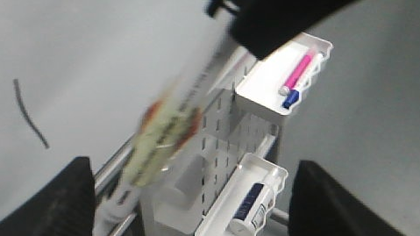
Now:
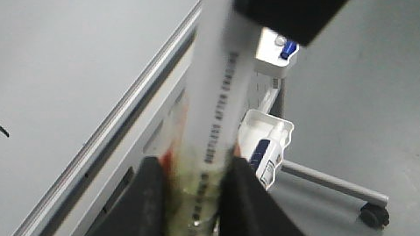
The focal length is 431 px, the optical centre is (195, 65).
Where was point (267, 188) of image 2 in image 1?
[256, 232]
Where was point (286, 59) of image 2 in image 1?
[287, 108]
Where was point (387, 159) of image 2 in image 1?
hidden
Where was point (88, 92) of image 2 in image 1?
[115, 117]
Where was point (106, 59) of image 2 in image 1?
[134, 89]
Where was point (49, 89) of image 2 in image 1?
[86, 111]
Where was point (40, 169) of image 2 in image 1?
hidden
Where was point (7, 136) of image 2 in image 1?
[47, 147]
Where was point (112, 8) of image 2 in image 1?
[145, 46]
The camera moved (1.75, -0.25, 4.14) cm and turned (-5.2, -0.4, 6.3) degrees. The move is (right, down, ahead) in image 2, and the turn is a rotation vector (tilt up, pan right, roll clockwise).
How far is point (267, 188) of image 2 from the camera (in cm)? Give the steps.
Match in image 1: (256, 232)
Lens distortion: small
Corrected for the turn = (256, 232) rotated by (5.2, 0.4, -6.3) degrees = (273, 181)
Parallax in y = 181 - 188 = -7 px, too small to triangulate
Depth ≈ 68.4 cm
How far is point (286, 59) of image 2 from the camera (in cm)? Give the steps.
Match in image 1: (287, 108)
Lens distortion: small
Corrected for the turn = (287, 108) rotated by (5.2, 0.4, -6.3) degrees = (292, 58)
Parallax in x = 292 - 286 = 6 px, too small to triangulate
Depth ≈ 56.8 cm
